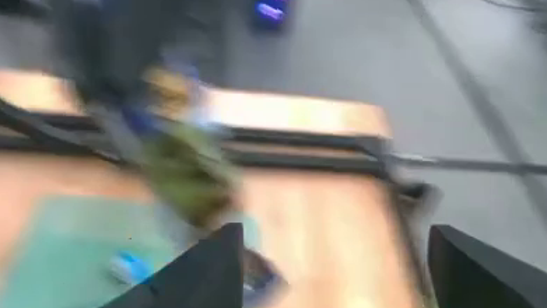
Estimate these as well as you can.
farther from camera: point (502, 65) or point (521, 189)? point (502, 65)
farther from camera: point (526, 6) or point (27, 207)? point (526, 6)
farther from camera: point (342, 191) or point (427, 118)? point (427, 118)
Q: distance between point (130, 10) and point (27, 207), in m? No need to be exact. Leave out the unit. 0.6
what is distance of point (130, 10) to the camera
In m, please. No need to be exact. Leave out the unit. 0.1
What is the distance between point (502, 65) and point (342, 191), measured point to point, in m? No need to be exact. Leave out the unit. 2.8
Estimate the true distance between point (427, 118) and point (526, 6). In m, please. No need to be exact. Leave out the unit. 2.1
